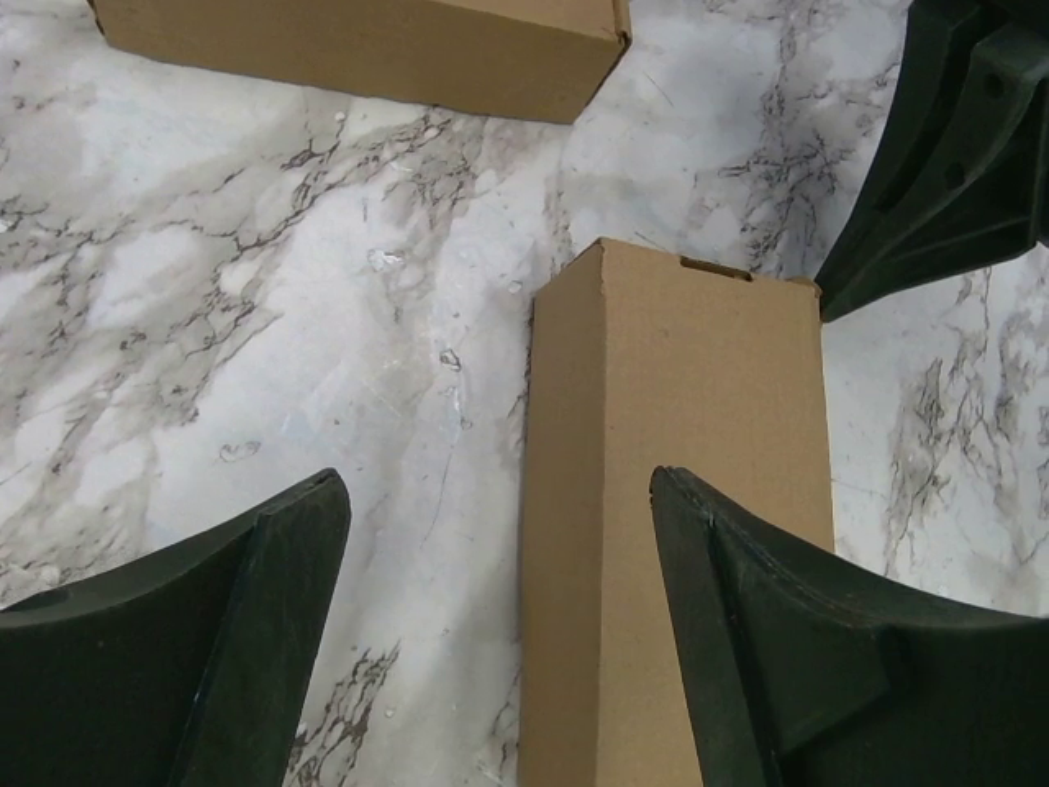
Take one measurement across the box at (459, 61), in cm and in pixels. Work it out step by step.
Actual span: about 16.4 cm
Endpoints: (168, 61), (617, 61)
Apparent span = 617 - 168 = 449 px
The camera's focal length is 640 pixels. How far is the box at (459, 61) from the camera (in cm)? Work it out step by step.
Depth = focal length * actual span / apparent span = 640 * 16.4 / 449 = 23.4 cm
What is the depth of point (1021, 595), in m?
0.32
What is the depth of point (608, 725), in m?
0.18
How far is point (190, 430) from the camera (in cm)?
20.5
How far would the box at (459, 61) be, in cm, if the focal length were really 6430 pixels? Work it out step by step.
Depth = focal length * actual span / apparent span = 6430 * 16.4 / 449 = 234.9 cm
